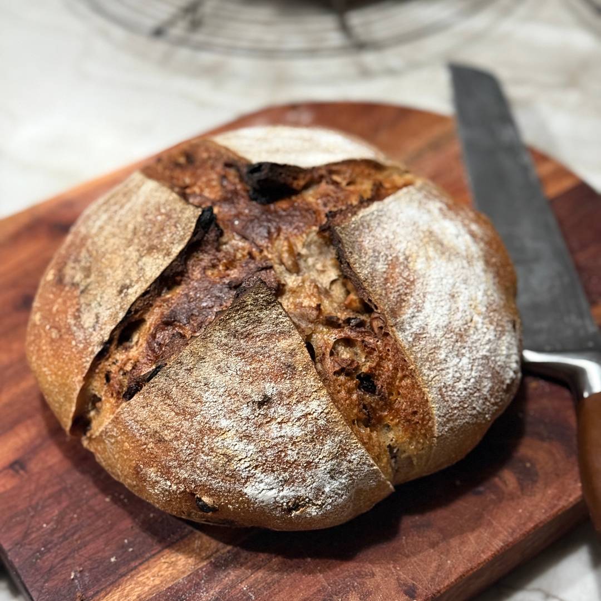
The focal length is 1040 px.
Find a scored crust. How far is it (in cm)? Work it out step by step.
Pixel: (333, 314)
Edge pixels: (30, 335), (517, 321)
Apparent span = sqrt((517 - 30)^2 + (335 - 321)^2) = 487 px
Real span ≈ 21.0 cm
Depth = focal length * real span / apparent span = 1040 * 21.0 / 487 = 44.8 cm
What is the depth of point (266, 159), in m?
0.477
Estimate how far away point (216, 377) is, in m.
0.427
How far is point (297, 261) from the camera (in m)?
0.458
